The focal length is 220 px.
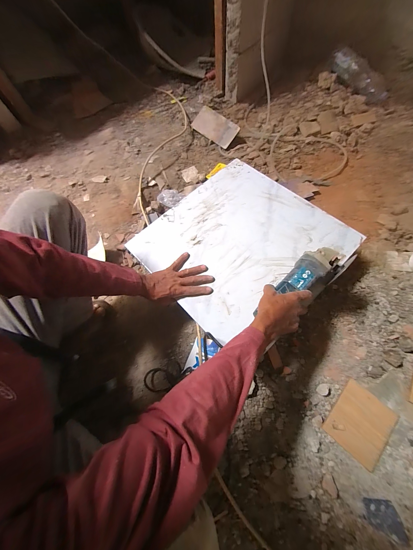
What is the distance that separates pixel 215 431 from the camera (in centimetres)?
30.6

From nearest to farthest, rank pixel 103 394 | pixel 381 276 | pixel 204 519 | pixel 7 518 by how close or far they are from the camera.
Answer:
1. pixel 7 518
2. pixel 204 519
3. pixel 103 394
4. pixel 381 276

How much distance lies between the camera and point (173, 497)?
0.233 m

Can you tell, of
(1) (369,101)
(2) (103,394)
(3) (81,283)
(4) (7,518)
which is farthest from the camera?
(1) (369,101)

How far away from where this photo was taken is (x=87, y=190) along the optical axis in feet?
3.036

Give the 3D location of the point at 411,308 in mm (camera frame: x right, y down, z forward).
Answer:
(612, 101, 650)

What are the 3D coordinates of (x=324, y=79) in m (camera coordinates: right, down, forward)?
(0.580, -0.959, 1.067)

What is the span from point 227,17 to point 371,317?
1.284m

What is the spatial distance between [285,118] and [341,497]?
4.476 ft

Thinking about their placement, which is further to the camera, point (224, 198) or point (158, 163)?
point (158, 163)

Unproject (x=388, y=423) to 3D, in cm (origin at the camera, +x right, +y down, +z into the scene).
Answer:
(44.5, 36.4, 53.3)

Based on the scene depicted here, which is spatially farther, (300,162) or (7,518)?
(300,162)

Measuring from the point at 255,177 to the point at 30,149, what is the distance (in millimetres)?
1094

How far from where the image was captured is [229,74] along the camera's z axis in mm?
1071

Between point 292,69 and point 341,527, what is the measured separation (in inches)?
75.54

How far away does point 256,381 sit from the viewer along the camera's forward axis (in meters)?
0.572

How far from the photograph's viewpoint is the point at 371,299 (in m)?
0.657

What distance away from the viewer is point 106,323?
65.5cm

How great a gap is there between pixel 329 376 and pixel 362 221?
55.7 centimetres

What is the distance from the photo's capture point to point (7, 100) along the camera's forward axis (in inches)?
41.38

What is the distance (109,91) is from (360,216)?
65.48 inches

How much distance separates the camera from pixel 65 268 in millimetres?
398

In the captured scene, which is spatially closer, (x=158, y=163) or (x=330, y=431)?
(x=330, y=431)
